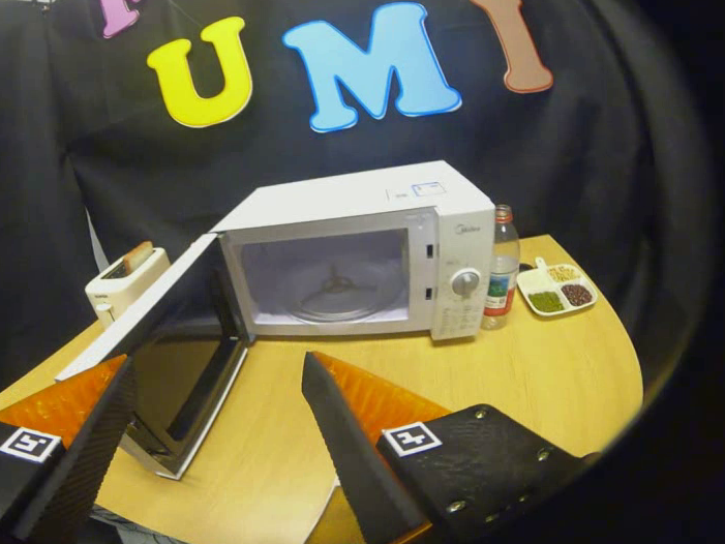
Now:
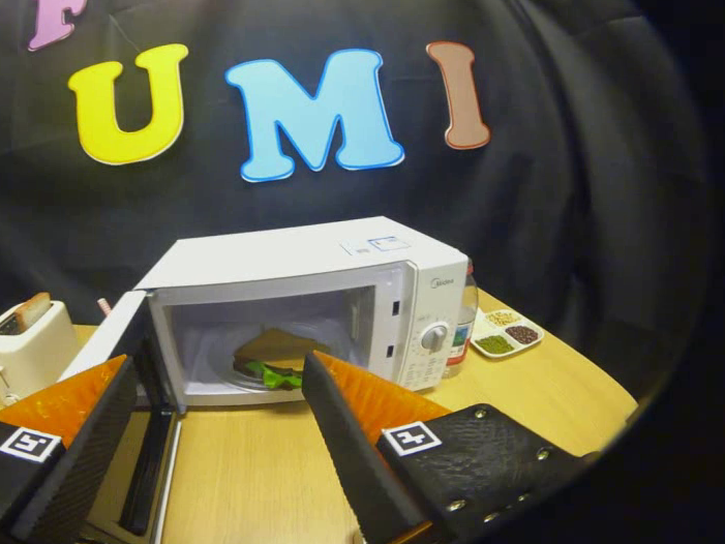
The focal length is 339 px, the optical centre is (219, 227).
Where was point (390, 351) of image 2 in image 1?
[428, 293]
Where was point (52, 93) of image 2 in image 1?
[135, 72]
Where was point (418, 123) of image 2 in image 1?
[473, 69]
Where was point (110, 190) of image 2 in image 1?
[199, 150]
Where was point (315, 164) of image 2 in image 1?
[377, 113]
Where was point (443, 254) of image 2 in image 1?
[471, 201]
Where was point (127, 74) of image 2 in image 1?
[196, 49]
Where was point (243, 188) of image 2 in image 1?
[314, 139]
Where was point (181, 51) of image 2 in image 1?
[238, 22]
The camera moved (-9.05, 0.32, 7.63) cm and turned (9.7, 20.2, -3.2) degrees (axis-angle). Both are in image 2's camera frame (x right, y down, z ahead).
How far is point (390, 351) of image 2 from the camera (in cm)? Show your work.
Match in image 1: (428, 293)
Lens distortion: too large to triangulate
Depth ≈ 36.2 cm
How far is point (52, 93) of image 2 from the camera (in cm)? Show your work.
Match in image 1: (135, 72)
Lens distortion: too large to triangulate
Depth ≈ 73.8 cm
